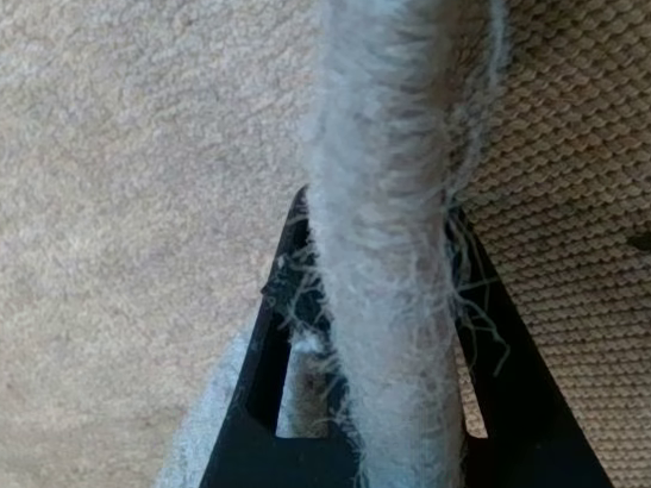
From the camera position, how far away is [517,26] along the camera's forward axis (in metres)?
0.16

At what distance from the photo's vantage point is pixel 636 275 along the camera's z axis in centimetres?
19.2

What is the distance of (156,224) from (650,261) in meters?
0.16

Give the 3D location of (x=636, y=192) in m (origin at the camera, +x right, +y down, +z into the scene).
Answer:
(0.072, -0.012, 0.181)

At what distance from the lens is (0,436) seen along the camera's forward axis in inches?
16.52

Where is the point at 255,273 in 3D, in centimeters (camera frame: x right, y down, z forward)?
(-2.5, 1.0, 28.3)

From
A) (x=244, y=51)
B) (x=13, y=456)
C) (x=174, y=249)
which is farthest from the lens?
(x=13, y=456)

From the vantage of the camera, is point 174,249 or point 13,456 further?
point 13,456

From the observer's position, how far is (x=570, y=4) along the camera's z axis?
154 millimetres

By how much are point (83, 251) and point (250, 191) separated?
0.08 m

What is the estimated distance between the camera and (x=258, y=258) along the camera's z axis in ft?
0.91

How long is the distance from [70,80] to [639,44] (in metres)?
0.16

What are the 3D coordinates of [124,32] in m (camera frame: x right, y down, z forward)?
(-0.057, -0.060, 0.220)

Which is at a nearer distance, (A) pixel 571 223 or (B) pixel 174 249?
(A) pixel 571 223

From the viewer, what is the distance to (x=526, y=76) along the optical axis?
0.17 metres

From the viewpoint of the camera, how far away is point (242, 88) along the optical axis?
22.7cm

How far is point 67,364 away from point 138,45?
18.4 centimetres

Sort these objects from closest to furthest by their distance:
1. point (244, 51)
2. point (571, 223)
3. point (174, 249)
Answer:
point (571, 223) → point (244, 51) → point (174, 249)

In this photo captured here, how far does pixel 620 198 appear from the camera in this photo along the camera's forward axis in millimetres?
182

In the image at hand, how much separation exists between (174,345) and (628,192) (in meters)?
0.20

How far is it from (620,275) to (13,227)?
0.700ft

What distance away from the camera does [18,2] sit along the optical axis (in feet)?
0.72
